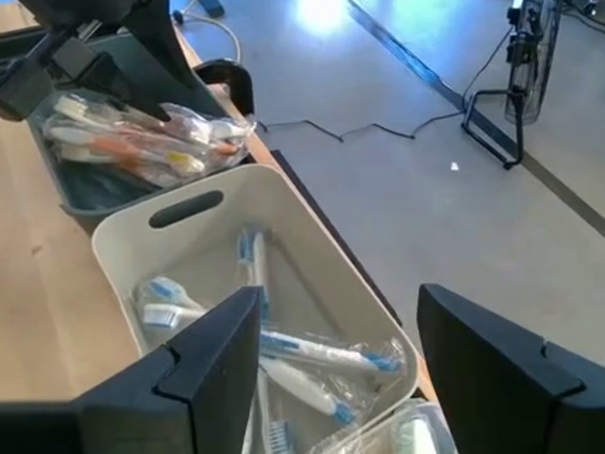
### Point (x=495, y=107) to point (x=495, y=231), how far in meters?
Approx. 0.66 m

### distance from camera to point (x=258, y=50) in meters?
Approx. 2.06 m

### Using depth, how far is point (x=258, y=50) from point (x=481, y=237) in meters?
Approx. 1.28 m

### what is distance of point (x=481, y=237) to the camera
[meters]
Approx. 1.49 m

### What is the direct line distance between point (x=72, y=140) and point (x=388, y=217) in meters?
Approx. 1.22 m

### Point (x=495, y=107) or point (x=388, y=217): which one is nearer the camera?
Point (x=388, y=217)

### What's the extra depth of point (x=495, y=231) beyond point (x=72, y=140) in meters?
Approx. 1.12 m

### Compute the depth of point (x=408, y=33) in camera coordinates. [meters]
Approx. 2.23 m

